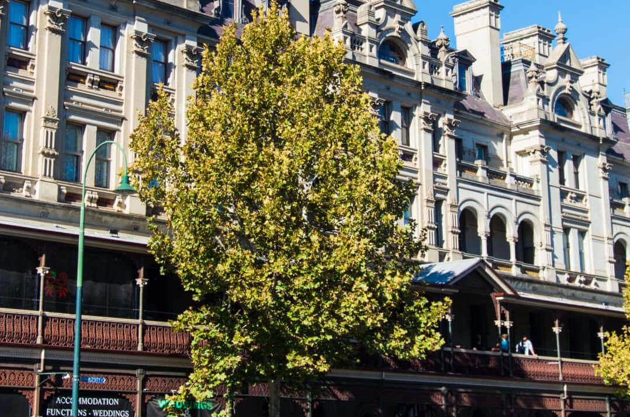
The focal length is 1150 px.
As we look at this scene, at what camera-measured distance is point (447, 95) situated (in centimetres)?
5127

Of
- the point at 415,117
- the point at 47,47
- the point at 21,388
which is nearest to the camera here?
the point at 21,388

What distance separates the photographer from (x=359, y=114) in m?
34.5

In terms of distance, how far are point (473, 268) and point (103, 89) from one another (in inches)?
608

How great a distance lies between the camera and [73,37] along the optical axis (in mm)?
38568

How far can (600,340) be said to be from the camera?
173ft

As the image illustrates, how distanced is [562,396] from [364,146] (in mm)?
19139

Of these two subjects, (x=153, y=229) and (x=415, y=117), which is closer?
(x=153, y=229)

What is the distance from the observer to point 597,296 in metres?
56.7

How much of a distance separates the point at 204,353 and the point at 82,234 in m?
5.17

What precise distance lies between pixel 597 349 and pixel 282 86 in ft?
91.7

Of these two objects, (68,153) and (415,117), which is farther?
(415,117)

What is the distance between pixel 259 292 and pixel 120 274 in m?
6.56

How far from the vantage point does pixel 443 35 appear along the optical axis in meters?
52.0

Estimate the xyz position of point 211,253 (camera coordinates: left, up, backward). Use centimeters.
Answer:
(294, -125, -3305)

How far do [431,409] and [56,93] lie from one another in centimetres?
1792

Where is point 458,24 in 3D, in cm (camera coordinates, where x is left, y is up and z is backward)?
(-744, 954, -5954)

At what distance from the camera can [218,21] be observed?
44.6 meters

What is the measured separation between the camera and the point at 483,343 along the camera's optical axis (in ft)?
162

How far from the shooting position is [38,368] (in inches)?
1250

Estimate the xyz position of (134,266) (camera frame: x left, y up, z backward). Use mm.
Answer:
(5662, -1785, -36381)

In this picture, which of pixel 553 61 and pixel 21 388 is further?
pixel 553 61

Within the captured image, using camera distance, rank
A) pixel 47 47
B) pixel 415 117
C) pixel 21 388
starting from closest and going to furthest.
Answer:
pixel 21 388 < pixel 47 47 < pixel 415 117
